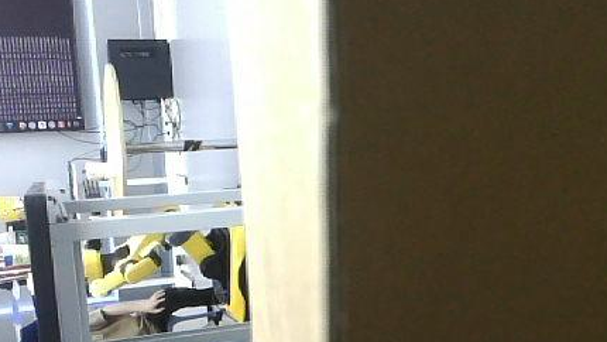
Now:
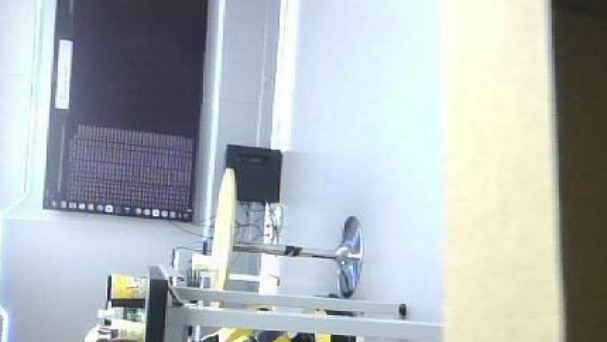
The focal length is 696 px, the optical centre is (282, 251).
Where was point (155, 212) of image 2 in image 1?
[42, 124]
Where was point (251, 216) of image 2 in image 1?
[147, 115]
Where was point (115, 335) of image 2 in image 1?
[9, 262]
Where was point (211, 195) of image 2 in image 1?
[99, 98]
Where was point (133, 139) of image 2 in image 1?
[1, 46]
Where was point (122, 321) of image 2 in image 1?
[14, 246]
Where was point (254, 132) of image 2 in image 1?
[135, 22]
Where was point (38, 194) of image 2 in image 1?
out of view
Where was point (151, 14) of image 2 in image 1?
out of view
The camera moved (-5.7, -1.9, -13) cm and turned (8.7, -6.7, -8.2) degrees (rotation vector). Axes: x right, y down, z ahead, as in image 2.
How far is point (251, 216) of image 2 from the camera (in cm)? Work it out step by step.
In image 1: (147, 115)
Lens distortion: small
Corrected for the turn = (147, 115) rotated by (-8.7, 6.7, 8.2) degrees = (244, 212)
Parallax in x = 244 - 251 = -7 px, too small to triangulate
Depth by eye ≈ 598.6 cm
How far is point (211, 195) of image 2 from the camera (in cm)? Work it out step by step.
In image 1: (99, 98)
Lens distortion: small
Corrected for the turn = (99, 98) rotated by (-8.7, 6.7, 8.2) degrees = (202, 190)
Parallax in x = 202 - 211 = -9 px, too small to triangulate
Depth by eye ≈ 649.4 cm
